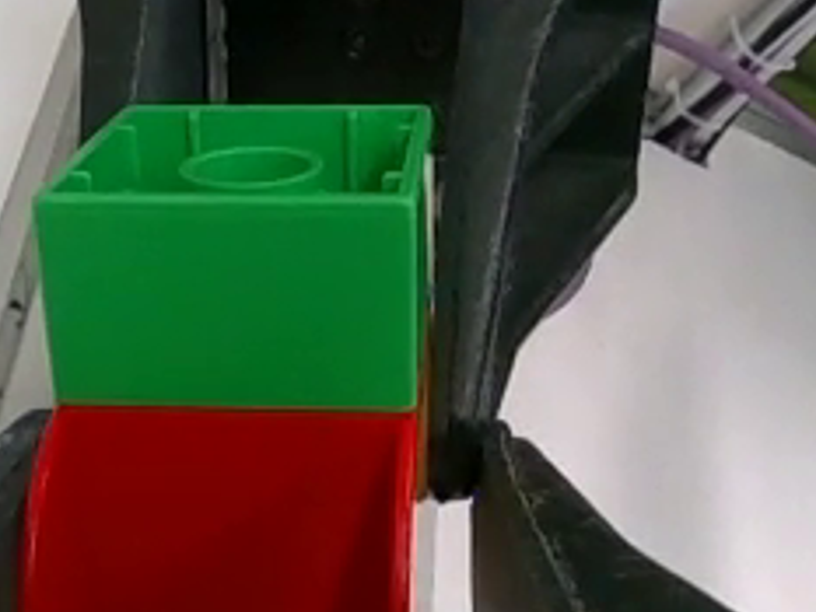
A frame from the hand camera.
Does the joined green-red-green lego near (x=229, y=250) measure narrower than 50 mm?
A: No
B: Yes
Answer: B
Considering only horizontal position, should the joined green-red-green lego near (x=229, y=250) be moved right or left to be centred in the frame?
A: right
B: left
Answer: A
